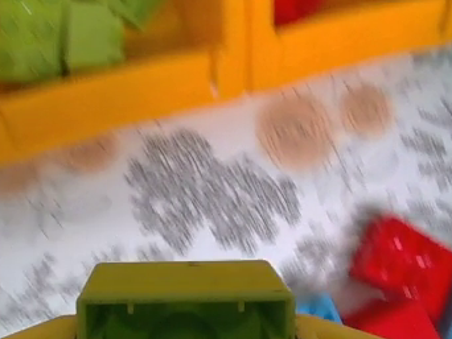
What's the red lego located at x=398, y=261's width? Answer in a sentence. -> The red lego located at x=398, y=261 has a width of 3.2 cm.
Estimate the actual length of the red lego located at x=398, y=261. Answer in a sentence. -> At its longest, the red lego located at x=398, y=261 measures roughly 4.6 cm.
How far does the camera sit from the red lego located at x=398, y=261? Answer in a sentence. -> Seen from the camera, the red lego located at x=398, y=261 lies at a depth of 23.4 cm.
